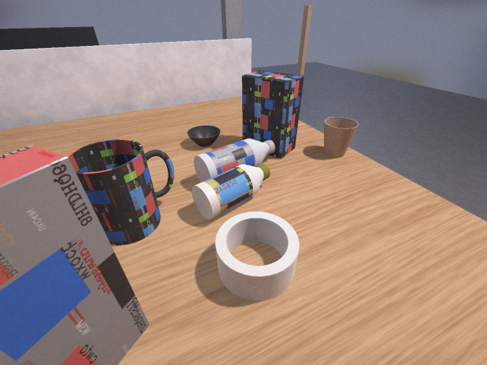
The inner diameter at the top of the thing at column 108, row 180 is 8.8 centimetres.
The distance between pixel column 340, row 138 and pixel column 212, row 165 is 28.8 centimetres.
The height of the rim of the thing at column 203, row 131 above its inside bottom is 3.1 centimetres.
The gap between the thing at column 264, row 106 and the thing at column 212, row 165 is 0.9 centimetres.
